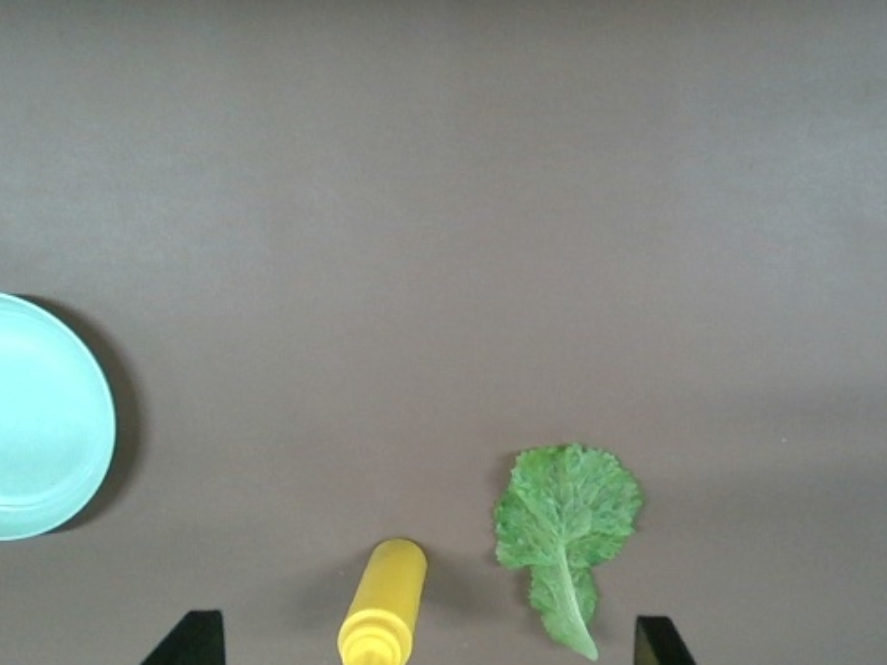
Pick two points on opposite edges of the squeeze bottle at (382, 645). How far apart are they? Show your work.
True size: about 4.8 cm
Opposite edges: (337, 647), (413, 645)
Size in pixels = sqrt((413 - 337)^2 + (647 - 645)^2) = 76 px
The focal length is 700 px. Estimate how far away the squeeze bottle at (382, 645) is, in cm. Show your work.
Distance from the camera = focal length * true size / size in pixels = 700 * 4.8 / 76 = 44.2 cm
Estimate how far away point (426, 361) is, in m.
0.555
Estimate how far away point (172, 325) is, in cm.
55.2
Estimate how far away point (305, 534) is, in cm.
57.6
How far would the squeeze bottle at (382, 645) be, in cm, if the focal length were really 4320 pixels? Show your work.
Distance from the camera = focal length * true size / size in pixels = 4320 * 4.8 / 76 = 272.8 cm
